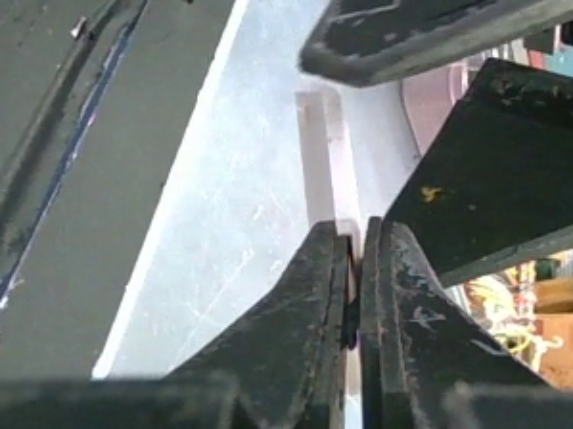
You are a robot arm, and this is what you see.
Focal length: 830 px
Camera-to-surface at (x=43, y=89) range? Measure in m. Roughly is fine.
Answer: 0.30 m
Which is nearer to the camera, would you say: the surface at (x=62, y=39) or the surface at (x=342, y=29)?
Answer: the surface at (x=342, y=29)
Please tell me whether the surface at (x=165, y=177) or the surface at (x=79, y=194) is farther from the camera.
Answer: the surface at (x=165, y=177)
